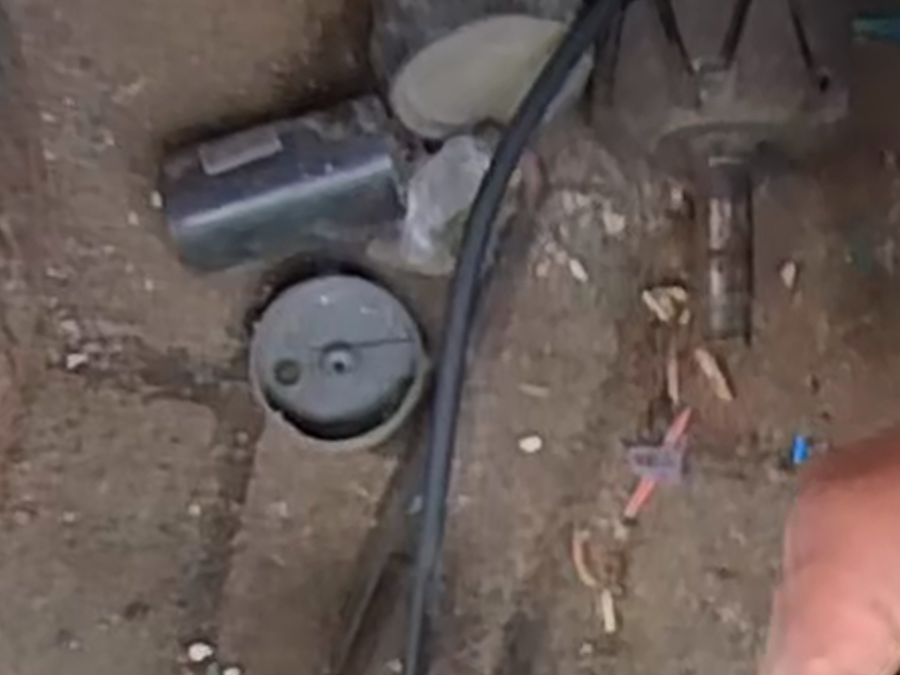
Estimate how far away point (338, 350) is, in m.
0.47
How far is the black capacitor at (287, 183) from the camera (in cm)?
48.7
